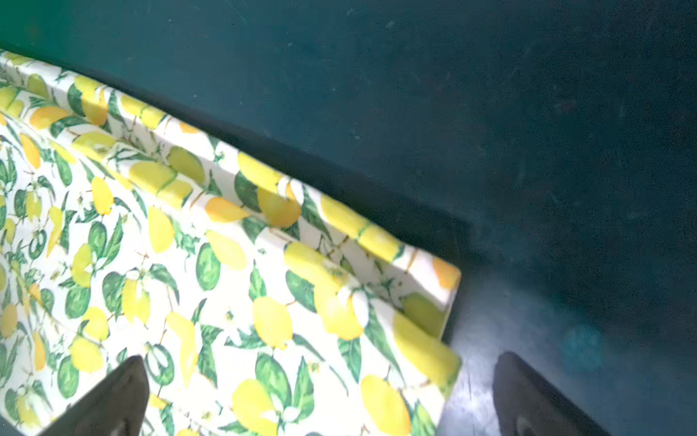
Input: Please report the distance between the lens and the surface at (551,166).
Options: 11.7 cm | 28.2 cm | 43.7 cm | 18.2 cm
Output: 11.7 cm
Input: need distance the surface at (558,76) to the surface at (202,341)
Options: 27.8 cm | 72.5 cm | 44.9 cm | 17.2 cm
Output: 17.2 cm
Input: Any idea how far the surface at (551,166) is from the surface at (50,417)?
Options: 103.3 cm | 29.4 cm | 55.1 cm
Output: 29.4 cm
Input: which one is more distant the surface at (50,417) or the surface at (541,49)
Options: the surface at (50,417) | the surface at (541,49)
Output: the surface at (50,417)
Input: Tell me if the surface at (583,173) is beyond 20 cm from the camera.
Options: No | Yes
Output: No
